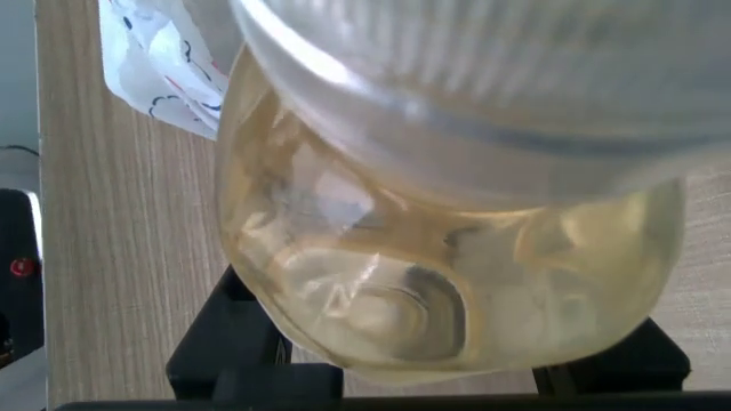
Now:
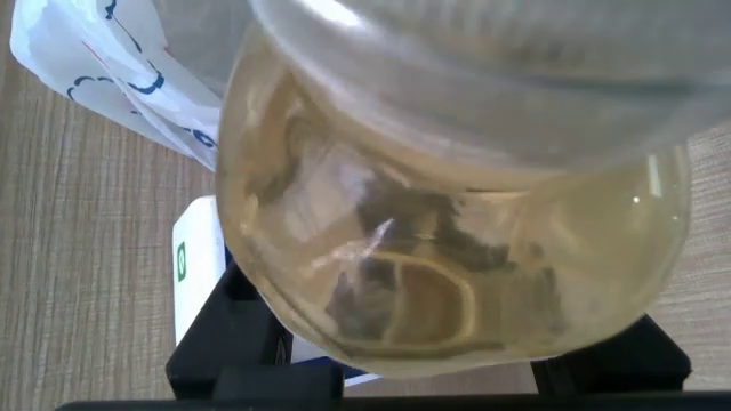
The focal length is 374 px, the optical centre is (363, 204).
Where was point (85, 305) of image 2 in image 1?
[185, 269]
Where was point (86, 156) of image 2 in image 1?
[167, 159]
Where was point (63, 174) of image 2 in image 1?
[154, 174]
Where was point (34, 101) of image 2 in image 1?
[124, 121]
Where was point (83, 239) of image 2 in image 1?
[176, 222]
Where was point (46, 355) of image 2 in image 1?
[167, 305]
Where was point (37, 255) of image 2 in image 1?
[148, 236]
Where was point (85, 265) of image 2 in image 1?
[180, 241]
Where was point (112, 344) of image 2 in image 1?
[208, 296]
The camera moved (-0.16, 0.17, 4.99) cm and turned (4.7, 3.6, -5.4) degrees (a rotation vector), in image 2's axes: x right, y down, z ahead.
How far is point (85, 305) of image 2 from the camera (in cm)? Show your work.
Same point in image 1: (185, 269)
Lens distortion: small
Without the rotation = (185, 269) rotated by (-4.7, -3.6, 5.4) degrees = (145, 285)
Shift in x = 145 - 85 = 60 px
Pixels from centre = 145 - 363 = -218 px
Depth = (focal length × move right - pixels from centre × move ahead) / shift = (374 × (-0.16) - (-218) × 4.99) / 60 = (-59.84 - (-1087.82)) / 60 = 1027.98 / 60 = 17.1 cm
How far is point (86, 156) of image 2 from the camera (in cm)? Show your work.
Same point in image 1: (167, 159)
Lens distortion: small
Without the rotation = (167, 159) rotated by (-4.7, -3.6, 5.4) degrees = (142, 169)
Shift in x = 142 - 86 = 56 px
Pixels from centre = 142 - 363 = -221 px
Depth = (focal length × move right - pixels from centre × move ahead) / shift = (374 × (-0.16) - (-221) × 4.99) / 56 = (-59.84 - (-1102.79)) / 56 = 1042.95 / 56 = 18.6 cm
